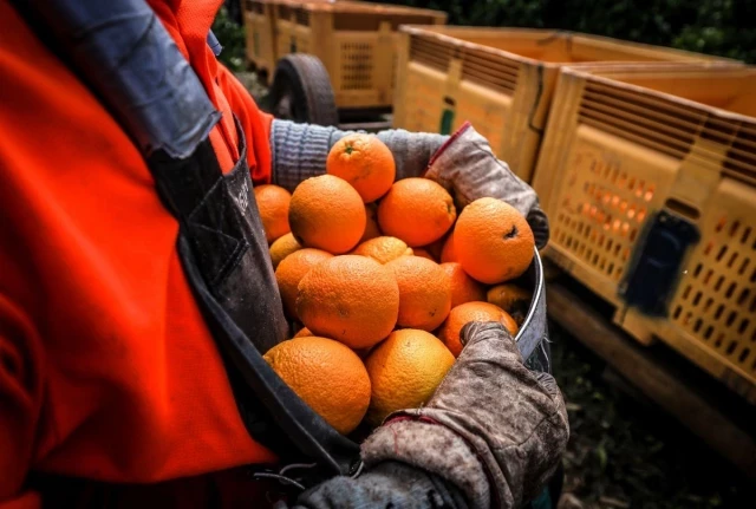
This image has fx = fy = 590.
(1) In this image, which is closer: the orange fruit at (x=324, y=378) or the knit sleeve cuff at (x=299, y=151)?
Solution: The orange fruit
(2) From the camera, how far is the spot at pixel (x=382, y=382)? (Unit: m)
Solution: 0.464 m
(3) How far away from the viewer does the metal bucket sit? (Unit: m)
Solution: 0.495 m
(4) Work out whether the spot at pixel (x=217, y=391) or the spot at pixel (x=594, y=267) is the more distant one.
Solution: The spot at pixel (x=594, y=267)
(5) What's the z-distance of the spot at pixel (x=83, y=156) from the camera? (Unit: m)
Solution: 0.324 m
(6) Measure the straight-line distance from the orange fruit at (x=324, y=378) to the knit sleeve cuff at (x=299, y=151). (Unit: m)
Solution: 0.336 m
